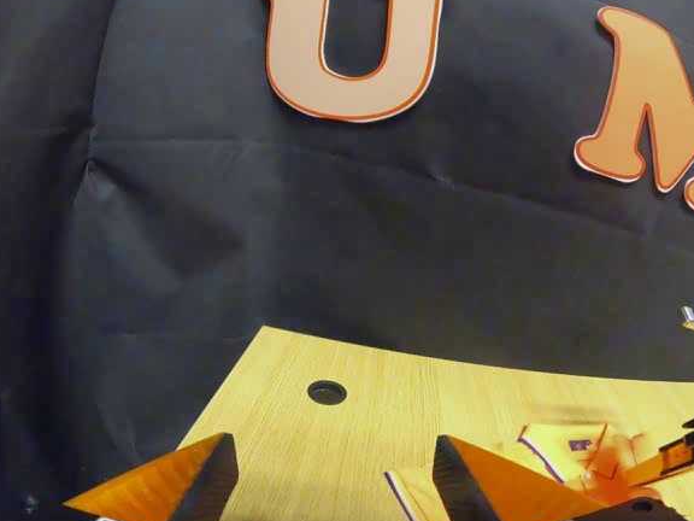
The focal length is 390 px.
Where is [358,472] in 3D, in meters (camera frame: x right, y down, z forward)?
(0.013, 0.258, 0.358)

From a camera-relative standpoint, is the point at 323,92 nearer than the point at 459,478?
No

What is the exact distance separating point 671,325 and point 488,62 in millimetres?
615

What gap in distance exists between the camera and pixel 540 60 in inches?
16.33

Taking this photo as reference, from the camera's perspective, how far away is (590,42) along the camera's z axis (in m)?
0.378

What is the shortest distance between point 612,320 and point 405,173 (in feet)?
1.509

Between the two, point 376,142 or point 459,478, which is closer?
point 459,478

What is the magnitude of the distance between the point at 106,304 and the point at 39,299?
12.8 centimetres

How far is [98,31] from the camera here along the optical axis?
0.420 metres

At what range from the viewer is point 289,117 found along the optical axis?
0.512 m

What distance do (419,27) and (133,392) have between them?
858 mm

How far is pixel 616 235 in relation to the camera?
491 millimetres

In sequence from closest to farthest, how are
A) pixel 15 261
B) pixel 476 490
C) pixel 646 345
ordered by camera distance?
pixel 476 490 < pixel 15 261 < pixel 646 345

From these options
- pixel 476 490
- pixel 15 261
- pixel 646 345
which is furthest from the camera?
pixel 646 345

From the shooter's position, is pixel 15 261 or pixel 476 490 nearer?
pixel 476 490

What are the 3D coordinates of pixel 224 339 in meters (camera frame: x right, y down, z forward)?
(-0.218, 0.158, 0.648)

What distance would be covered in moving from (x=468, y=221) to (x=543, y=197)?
12.1cm

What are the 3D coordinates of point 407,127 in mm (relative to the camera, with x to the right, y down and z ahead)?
(83, -208, 496)

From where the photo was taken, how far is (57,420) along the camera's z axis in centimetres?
52.4

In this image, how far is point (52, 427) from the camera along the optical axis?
51.0 centimetres

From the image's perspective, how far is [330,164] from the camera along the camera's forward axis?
53.6 centimetres

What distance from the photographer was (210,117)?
0.505 meters

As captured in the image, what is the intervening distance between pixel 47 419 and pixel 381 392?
2.037ft
